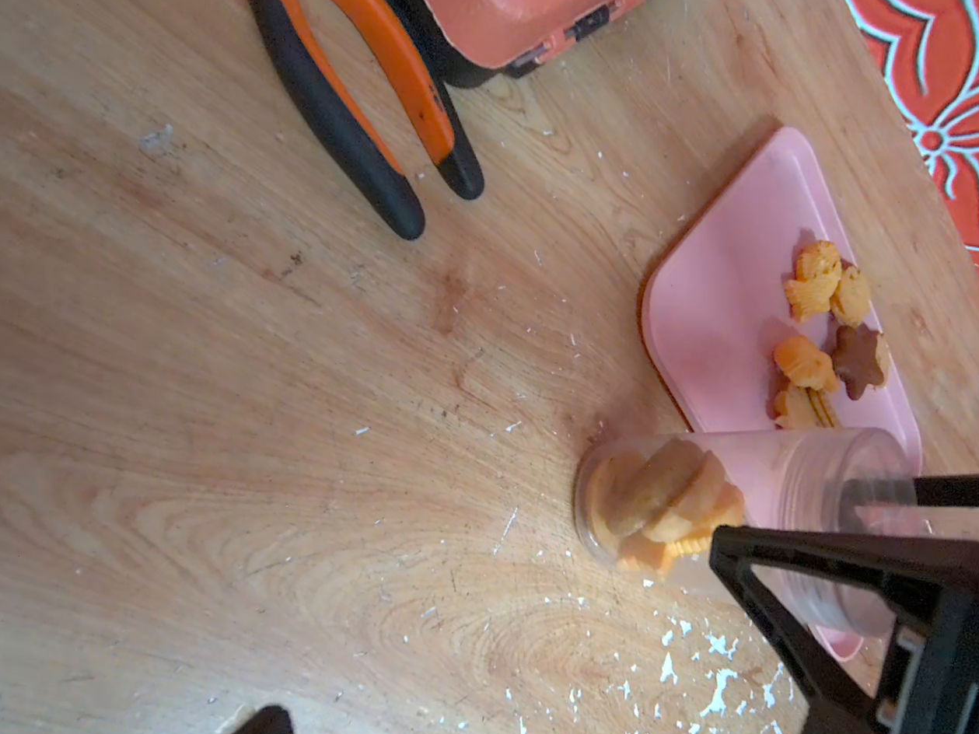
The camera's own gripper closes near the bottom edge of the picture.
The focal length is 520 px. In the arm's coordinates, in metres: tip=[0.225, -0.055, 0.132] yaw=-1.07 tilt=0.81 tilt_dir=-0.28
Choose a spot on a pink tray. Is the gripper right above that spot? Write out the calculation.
Pink tray: at (718, 325)
Going straight down, the gripper lands at: (350, 605)
Error right in the image ≈ 0.213 m
Error up in the image ≈ 0.129 m
Image right, in the arm's axes = (cos(yaw), sin(yaw)) = (cos(-1.07), sin(-1.07)) = (0.480, -0.877)
Image up, in the arm's axes = (-sin(yaw), cos(yaw)) = (0.877, 0.480)
Move = error right * image right + error up * image up = 0.213 * (0.480, -0.877) + 0.129 * (0.877, 0.480) = (0.215, -0.125) m
New position = tip + move = (0.225, -0.055) + (0.215, -0.125) = (0.440, -0.180) m
Distance to move = sqrt(0.215^2 + (-0.125)^2) = 0.249 m
Lined up (within 0.02 m)? 0.249 >= 0.02, so no
